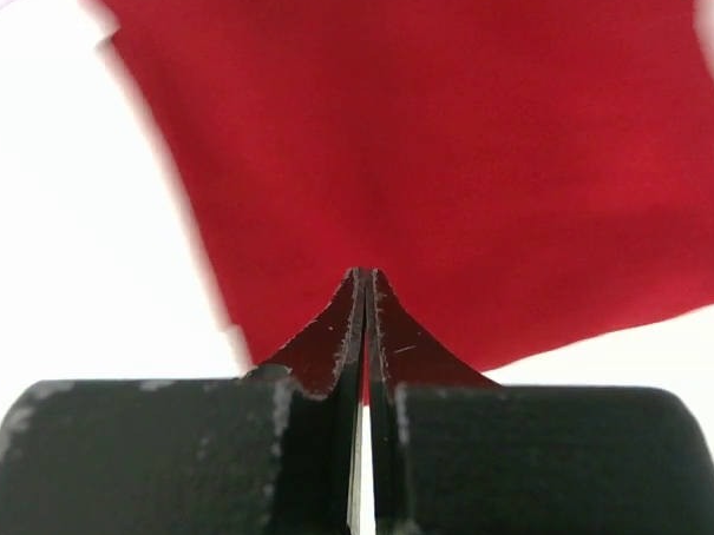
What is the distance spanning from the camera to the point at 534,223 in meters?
0.255

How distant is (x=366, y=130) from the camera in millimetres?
259

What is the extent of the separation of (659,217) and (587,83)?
0.082 metres

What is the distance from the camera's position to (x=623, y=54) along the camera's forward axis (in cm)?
24.1

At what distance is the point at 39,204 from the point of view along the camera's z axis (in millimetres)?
299

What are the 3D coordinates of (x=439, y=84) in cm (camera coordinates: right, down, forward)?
(4.5, -9.8, 25.2)

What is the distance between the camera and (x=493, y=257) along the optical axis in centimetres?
25.8

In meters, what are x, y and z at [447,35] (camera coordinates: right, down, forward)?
(0.048, -0.122, 0.248)

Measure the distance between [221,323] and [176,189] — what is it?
8.5cm

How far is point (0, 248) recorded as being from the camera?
0.304 meters

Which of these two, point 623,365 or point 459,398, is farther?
point 623,365

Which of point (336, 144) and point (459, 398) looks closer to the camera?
point (459, 398)

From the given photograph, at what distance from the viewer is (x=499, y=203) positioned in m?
0.255

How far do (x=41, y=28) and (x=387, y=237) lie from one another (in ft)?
0.724

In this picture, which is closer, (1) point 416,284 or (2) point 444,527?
(2) point 444,527

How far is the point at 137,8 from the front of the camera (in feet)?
0.822

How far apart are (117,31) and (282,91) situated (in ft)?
0.307

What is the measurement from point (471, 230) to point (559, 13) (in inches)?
4.76

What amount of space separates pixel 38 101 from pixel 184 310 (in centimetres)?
15.2

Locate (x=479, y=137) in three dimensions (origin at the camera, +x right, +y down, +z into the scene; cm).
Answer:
(6.7, -7.0, 25.3)

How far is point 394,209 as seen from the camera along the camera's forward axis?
0.261m
